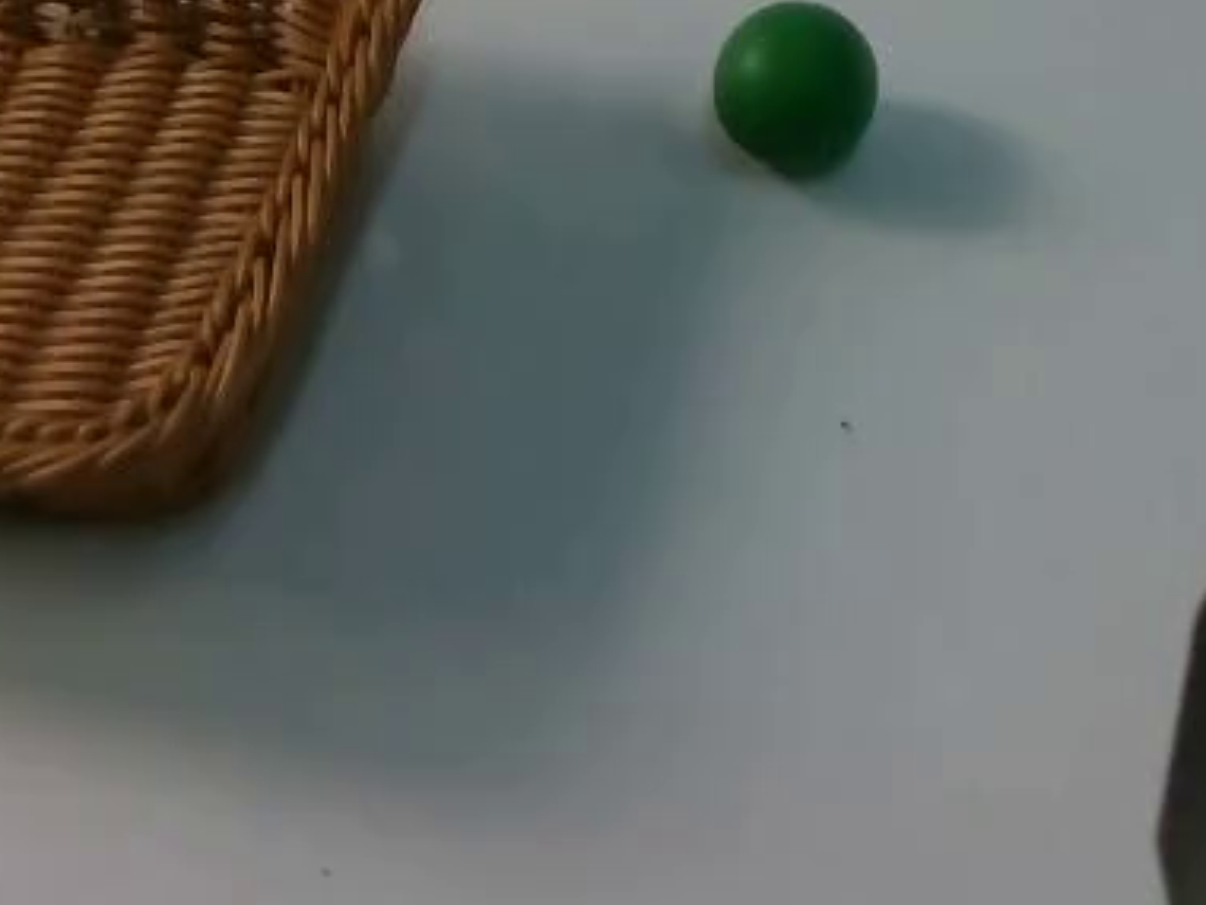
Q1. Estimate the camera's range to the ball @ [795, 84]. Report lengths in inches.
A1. 19.6 inches

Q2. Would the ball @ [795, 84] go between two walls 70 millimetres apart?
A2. yes

